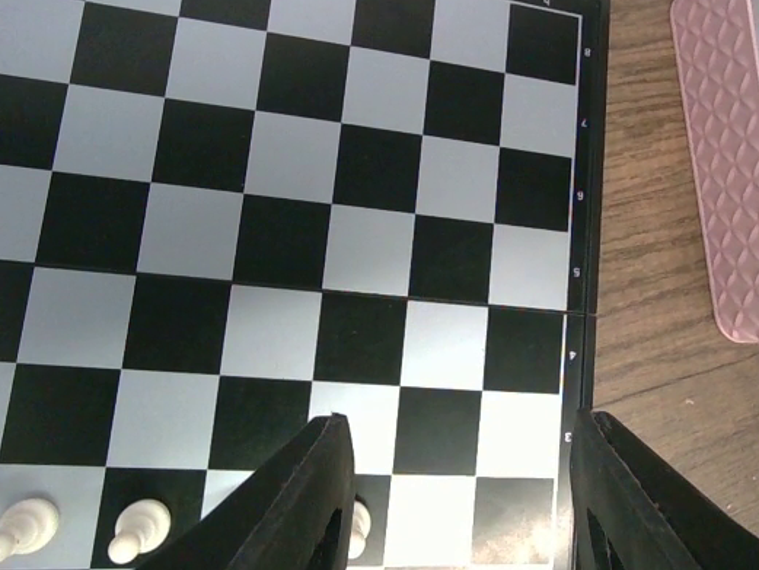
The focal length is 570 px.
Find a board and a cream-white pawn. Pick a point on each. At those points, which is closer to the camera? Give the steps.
Board: pixel (297, 161), depth: about 21.2 cm
Cream-white pawn: pixel (28, 525), depth: about 17.5 cm
Depths: 17.5 < 21.2
Closer: cream-white pawn
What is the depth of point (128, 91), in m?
0.202
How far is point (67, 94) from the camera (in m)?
0.198
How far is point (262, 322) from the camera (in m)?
0.202
